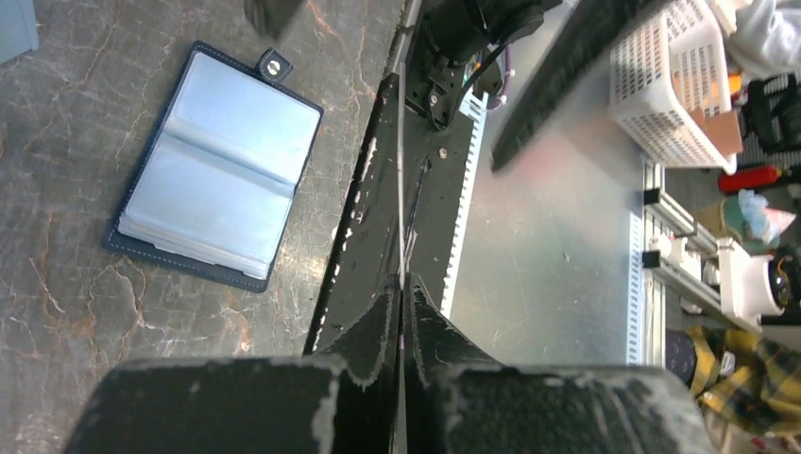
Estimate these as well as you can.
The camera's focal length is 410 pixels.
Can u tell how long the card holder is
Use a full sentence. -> The longest side of the card holder is approximately 15.3 cm.
